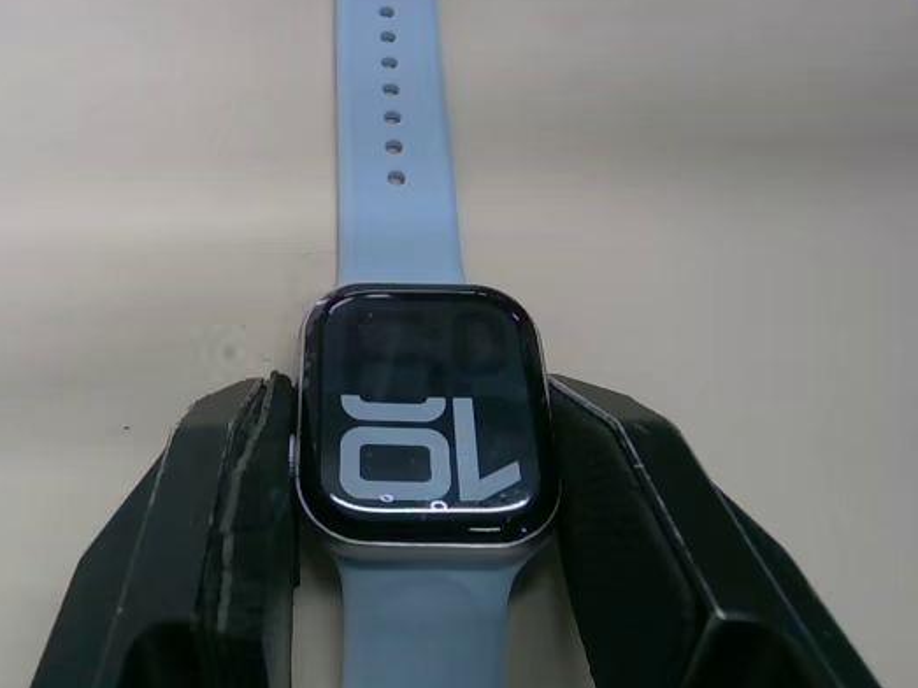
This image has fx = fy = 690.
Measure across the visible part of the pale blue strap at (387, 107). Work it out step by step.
Real size ~ 2.1 cm
Opposite edges: (338, 108), (443, 107)
Apparent size = sqrt((443 - 338)**2 + (108 - 107)**2) = 105 px
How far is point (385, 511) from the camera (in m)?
0.08
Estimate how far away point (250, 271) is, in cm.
11.7
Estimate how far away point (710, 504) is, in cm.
6.6
